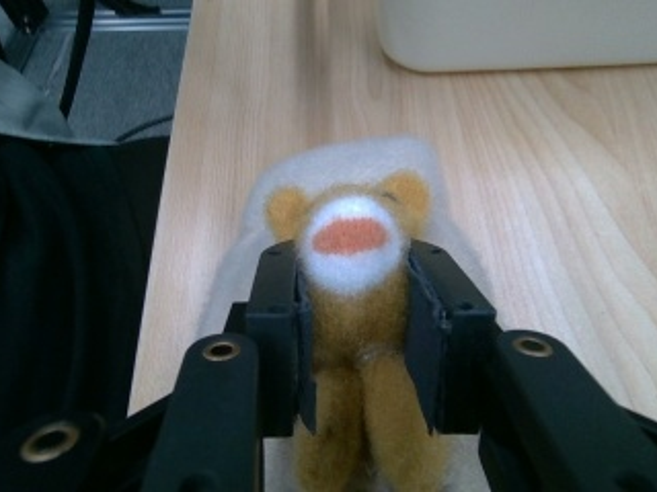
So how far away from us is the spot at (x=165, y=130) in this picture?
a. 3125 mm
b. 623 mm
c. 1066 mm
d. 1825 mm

c

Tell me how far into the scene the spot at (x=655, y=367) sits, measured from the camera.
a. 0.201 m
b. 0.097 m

a

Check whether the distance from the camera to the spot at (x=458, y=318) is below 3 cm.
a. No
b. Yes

a

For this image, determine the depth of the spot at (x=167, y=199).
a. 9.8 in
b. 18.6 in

a

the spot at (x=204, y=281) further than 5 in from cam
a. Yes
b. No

a

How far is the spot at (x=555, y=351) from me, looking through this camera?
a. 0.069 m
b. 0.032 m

a

